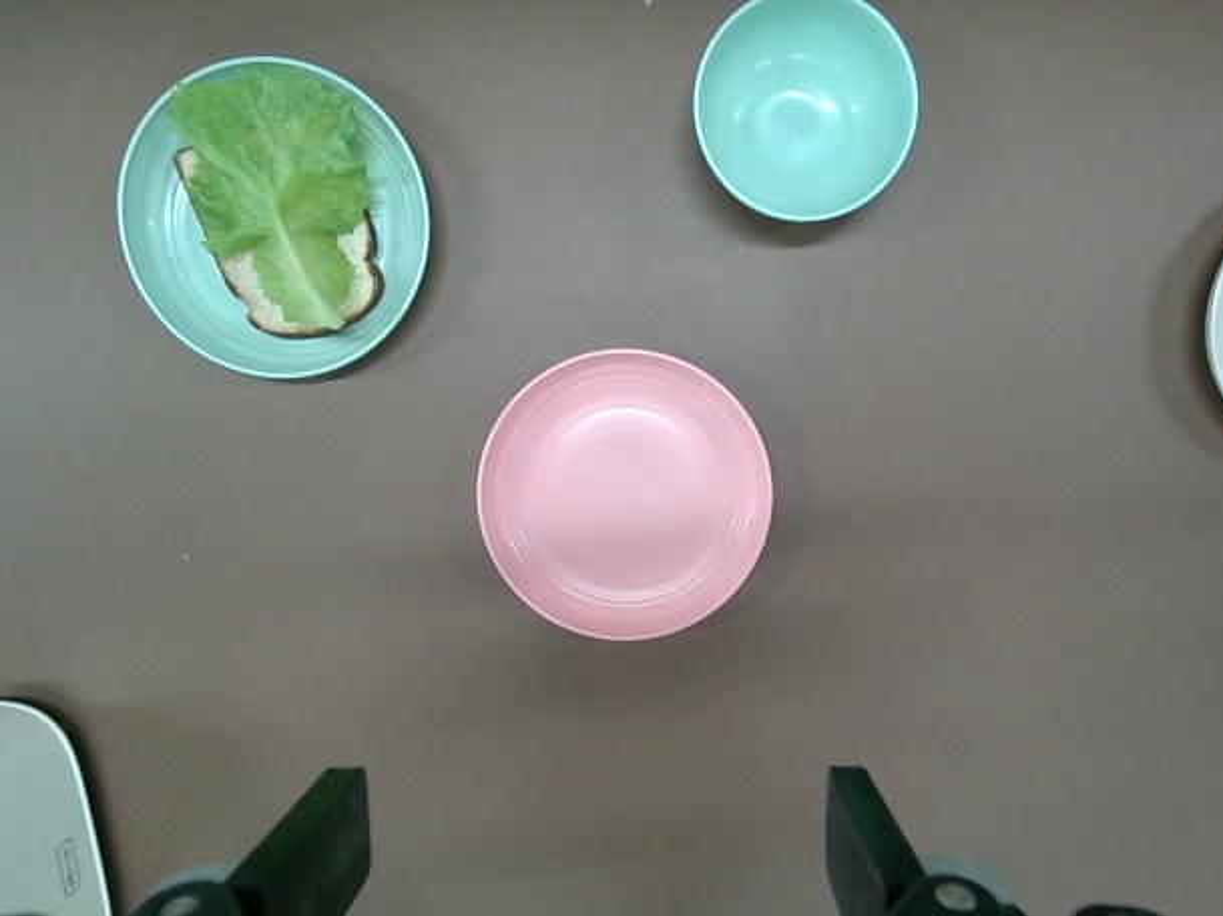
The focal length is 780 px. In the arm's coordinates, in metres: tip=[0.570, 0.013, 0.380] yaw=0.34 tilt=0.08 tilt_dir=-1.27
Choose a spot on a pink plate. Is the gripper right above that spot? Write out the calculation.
Pink plate: at (627, 473)
Going straight down, the gripper lands at: (635, 489)
Gap right in the picture ~ -0.005 m
Gap up in the picture ~ 0.011 m
Picture right, in the arm's axes = (cos(yaw), sin(yaw)) = (cos(0.34), sin(0.34)) = (0.943, 0.333)
Picture up, in the arm's axes = (-sin(yaw), cos(yaw)) = (-0.333, 0.943)
Move = gap right * picture right + gap up * picture up = -0.005 * (0.943, 0.333) + 0.011 * (-0.333, 0.943) = (-0.008, 0.009) m
Target = tip + move = (0.570, 0.013) + (-0.008, 0.009) = (0.562, 0.022) m
Distance to move = sqrt((-0.008)**2 + 0.009**2) = 0.012 m
Lined up (within 0.02 m)? 0.012 < 0.02, so yes
